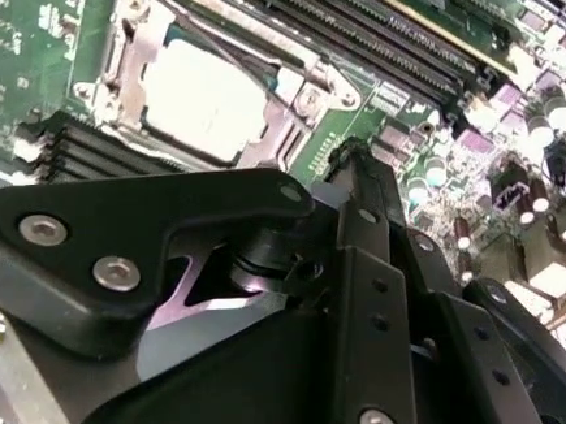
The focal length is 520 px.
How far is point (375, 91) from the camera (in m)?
0.192
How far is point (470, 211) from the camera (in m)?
0.222
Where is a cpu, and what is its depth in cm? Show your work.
Position in the image: (204, 100)
Opposite edges: (147, 73), (260, 130)
Size in the image = √((260 − 147)² + (130 − 73)²) = 127 px
Physical size ≈ 4.7 cm
Depth = focal length × physical size ÷ size in the image = 520 × 4.7 ÷ 127 = 19.2 cm
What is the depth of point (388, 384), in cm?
7.0
